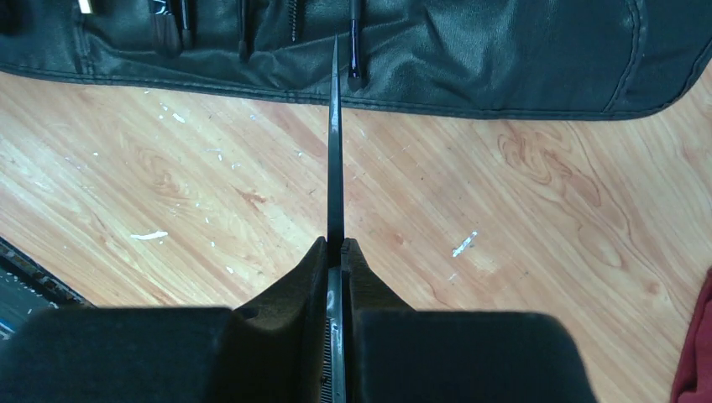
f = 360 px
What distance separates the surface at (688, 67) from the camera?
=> Approximately 19.5 cm
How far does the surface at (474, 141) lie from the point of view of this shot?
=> Approximately 23.0 cm
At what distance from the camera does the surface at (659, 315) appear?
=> Approximately 26.2 cm
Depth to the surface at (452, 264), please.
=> Approximately 26.8 cm
